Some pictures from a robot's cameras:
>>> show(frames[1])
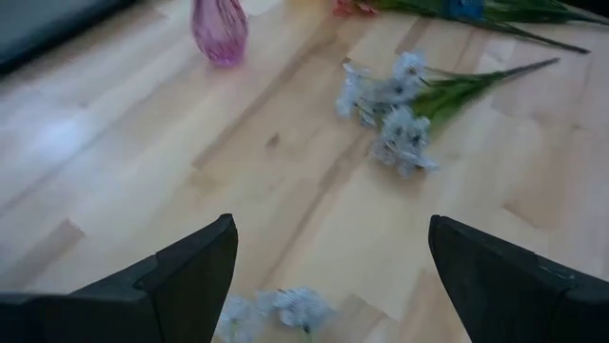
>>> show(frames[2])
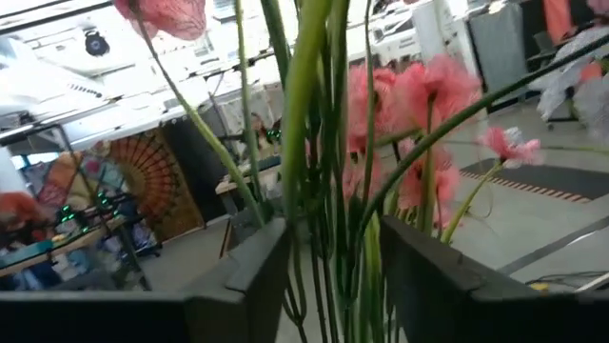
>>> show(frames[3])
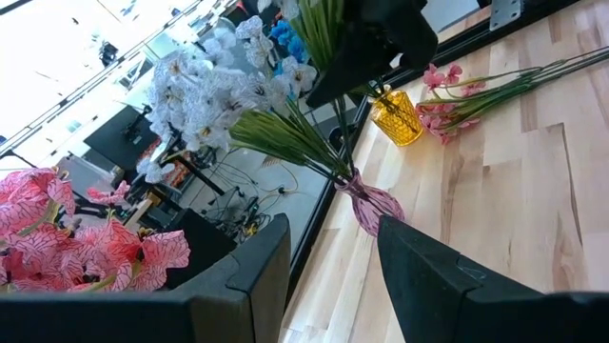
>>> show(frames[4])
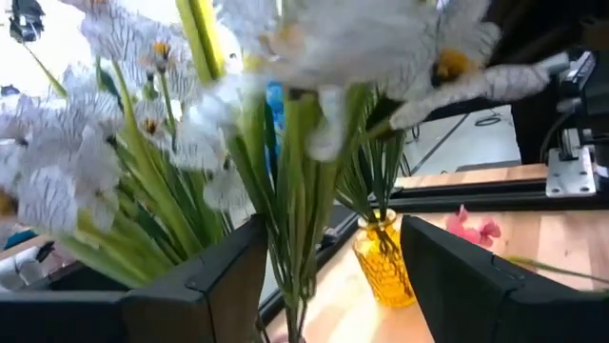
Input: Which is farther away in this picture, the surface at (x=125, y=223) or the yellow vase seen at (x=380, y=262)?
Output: yellow vase seen at (x=380, y=262)
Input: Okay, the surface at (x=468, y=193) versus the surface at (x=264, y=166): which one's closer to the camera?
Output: surface at (x=264, y=166)
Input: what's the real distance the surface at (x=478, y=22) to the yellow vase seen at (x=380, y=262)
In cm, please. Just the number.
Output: 29.2
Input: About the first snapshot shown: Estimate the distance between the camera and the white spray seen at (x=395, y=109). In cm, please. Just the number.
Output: 30.8
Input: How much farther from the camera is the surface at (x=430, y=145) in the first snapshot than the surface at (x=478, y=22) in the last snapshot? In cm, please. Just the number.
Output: 22.7
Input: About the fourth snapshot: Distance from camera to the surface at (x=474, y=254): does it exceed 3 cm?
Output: yes
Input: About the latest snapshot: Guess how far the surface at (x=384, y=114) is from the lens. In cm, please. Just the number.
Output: 9.7
